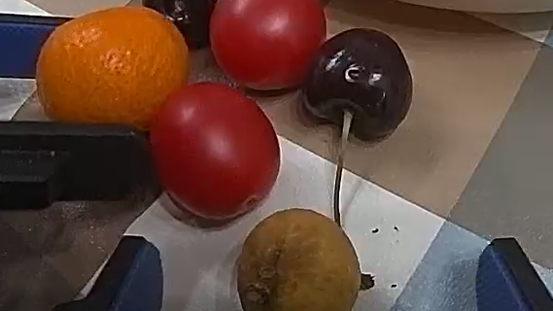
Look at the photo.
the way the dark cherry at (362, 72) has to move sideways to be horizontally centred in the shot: left.
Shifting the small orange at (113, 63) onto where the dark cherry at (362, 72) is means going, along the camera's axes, 59 millimetres to the right, 2 millimetres down and 4 millimetres forward.
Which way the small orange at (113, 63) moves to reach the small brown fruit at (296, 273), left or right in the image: right.
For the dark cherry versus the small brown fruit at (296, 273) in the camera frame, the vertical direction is up.
